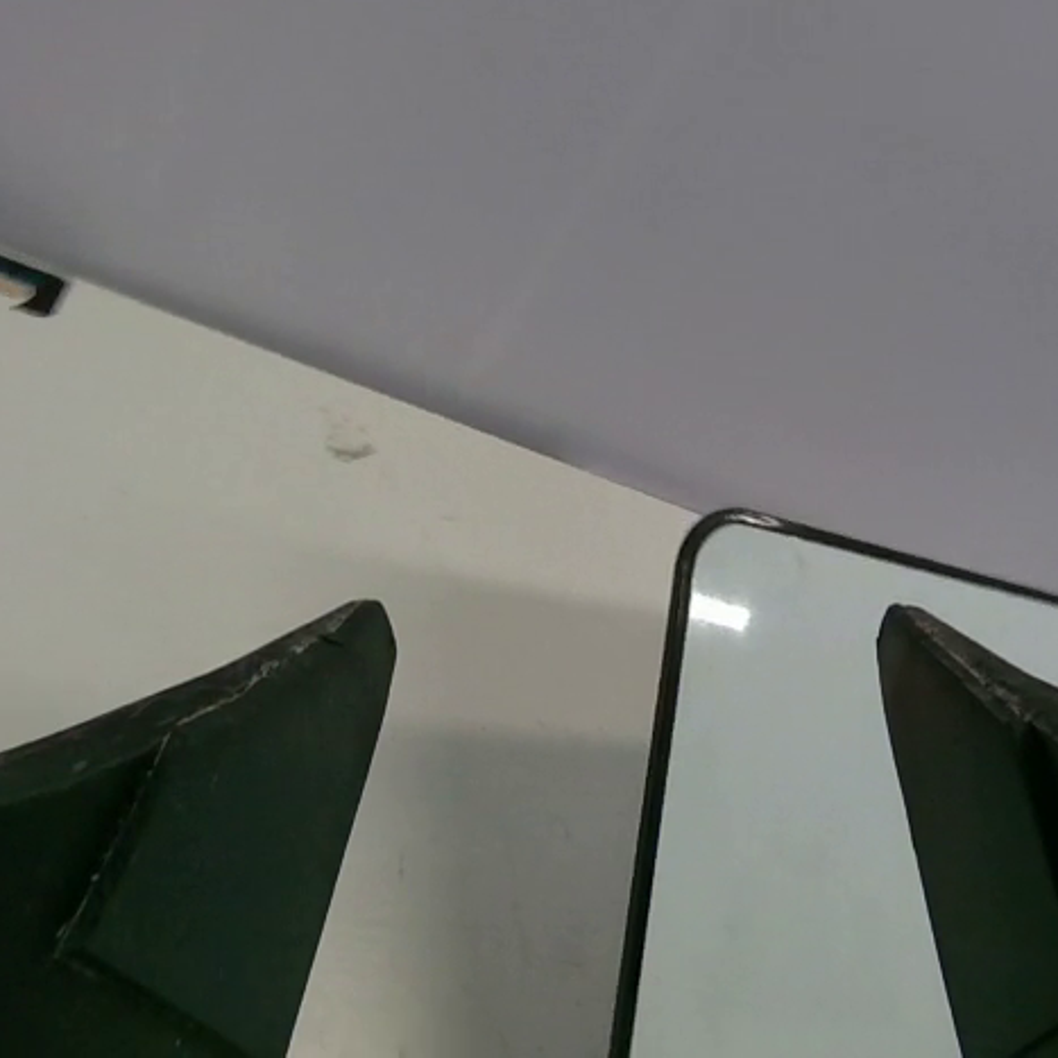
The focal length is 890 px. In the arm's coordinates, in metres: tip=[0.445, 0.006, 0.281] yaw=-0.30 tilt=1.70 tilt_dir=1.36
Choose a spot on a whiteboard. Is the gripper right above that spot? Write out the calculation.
Whiteboard: at (782, 943)
Where the gripper would land: (198, 1049)
Error right in the picture ≈ 0.168 m
Error up in the picture ≈ 0.042 m
Picture right, in the arm's axes = (cos(yaw), sin(yaw)) = (cos(-0.30), sin(-0.30)) = (0.955, -0.296)
Picture up, in the arm's axes = (-sin(yaw), cos(yaw)) = (0.296, 0.955)
Move = error right × picture right + error up × picture up = 0.168 × (0.955, -0.296) + 0.042 × (0.296, 0.955) = (0.173, -0.010) m
Goal = tip + move = (0.445, 0.006) + (0.173, -0.010) = (0.618, -0.004) m
Length of the move = √(0.173² + (-0.010)²) = 0.173 m
Lined up (within 0.02 m)? 0.173 ≥ 0.02, so no
